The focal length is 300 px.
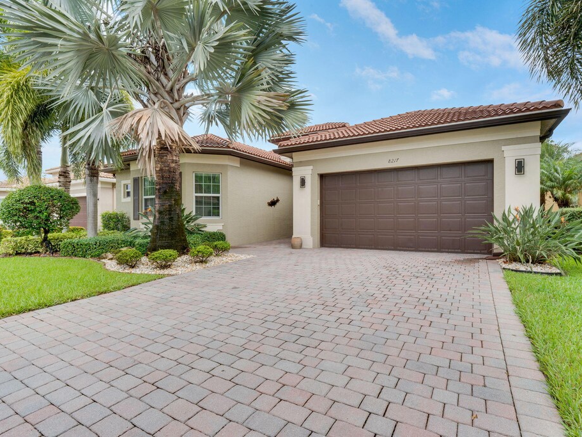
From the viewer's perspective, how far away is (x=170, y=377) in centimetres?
250

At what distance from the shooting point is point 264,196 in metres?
13.5

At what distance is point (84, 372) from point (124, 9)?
6314mm

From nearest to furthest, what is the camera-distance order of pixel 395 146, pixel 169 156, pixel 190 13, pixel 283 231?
pixel 190 13 < pixel 169 156 < pixel 395 146 < pixel 283 231

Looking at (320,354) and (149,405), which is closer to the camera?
(149,405)

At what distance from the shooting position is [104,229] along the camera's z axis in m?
14.7

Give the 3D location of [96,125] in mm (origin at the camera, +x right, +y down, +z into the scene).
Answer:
(-4595, -2197, 7317)

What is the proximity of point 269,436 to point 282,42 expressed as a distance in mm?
8540

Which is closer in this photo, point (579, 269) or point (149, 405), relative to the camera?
point (149, 405)

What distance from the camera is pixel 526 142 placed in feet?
25.1

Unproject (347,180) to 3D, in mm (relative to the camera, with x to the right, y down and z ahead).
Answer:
(2028, -1337, 10520)

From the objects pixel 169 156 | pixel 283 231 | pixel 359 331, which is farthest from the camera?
pixel 283 231

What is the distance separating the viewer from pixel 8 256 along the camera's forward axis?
30.7 feet

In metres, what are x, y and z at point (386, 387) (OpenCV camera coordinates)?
(0.73, 1.27, 2.24)

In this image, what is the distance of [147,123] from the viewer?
617cm

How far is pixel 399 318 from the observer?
362 centimetres

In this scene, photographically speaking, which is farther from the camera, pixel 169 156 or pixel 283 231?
pixel 283 231

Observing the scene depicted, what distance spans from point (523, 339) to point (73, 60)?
8194mm

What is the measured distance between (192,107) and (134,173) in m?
6.85

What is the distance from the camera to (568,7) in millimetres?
6713

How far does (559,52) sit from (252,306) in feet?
32.9

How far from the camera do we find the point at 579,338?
2.74 meters

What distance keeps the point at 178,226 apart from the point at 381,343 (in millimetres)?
6184
